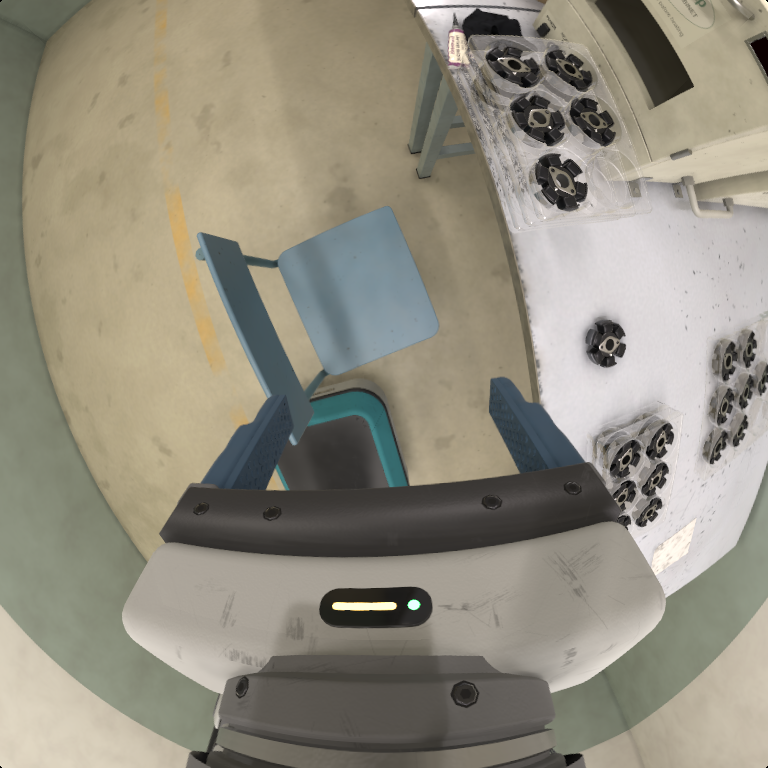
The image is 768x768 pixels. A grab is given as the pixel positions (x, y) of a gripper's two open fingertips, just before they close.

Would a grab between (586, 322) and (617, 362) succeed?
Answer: Yes

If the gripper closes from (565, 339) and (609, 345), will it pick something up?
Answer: No

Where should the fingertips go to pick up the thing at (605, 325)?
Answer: [[595, 371], [609, 313]]

